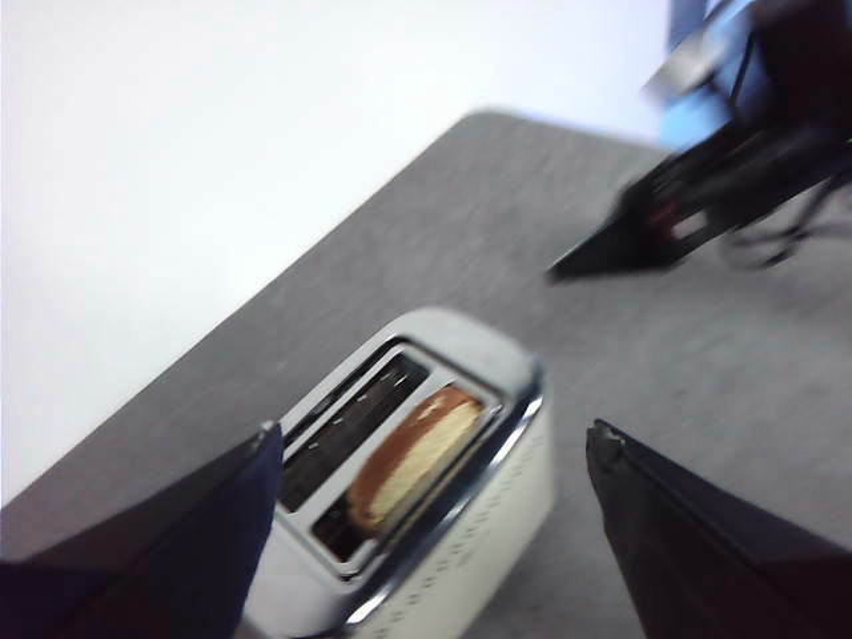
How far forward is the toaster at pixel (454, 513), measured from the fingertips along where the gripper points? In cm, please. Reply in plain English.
Counting only the direction the gripper points, the toaster at pixel (454, 513) is ahead of the jaw tips by 19.7 centimeters.
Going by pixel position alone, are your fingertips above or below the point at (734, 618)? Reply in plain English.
In the photo, the fingertips are above the point at (734, 618).
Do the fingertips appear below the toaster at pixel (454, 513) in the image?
No.
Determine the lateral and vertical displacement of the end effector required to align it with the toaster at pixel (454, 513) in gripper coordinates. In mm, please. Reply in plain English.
To line the gripper up with the toaster at pixel (454, 513) in its own frame, it should move 12 millimeters to the right and 174 millimeters down.
